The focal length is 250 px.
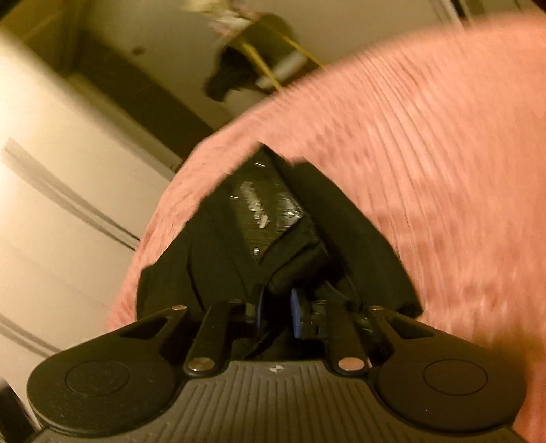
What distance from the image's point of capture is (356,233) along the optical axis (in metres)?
0.172

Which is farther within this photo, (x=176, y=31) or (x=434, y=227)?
(x=176, y=31)

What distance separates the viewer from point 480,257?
119mm

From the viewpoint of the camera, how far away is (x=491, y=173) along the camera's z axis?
13.0 centimetres

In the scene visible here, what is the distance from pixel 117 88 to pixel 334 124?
3.001 metres

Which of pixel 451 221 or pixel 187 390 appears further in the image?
pixel 451 221

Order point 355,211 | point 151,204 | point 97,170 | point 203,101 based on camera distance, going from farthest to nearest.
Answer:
point 203,101
point 151,204
point 97,170
point 355,211

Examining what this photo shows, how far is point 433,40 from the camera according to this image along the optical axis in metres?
0.234

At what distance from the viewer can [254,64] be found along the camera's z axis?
1503 mm

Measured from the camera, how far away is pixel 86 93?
6.883 ft

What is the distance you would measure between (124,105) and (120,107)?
0.077m

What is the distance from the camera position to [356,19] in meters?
1.129

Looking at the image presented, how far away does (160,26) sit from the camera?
1456 mm

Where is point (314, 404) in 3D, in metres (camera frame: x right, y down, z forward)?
(0.008, 0.036, 0.044)

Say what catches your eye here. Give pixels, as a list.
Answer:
- black pants [218, 259]

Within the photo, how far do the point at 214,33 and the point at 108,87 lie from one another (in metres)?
1.601

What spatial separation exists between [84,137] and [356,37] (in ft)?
5.857

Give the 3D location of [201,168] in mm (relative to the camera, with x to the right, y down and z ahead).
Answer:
(-168, -139, 540)
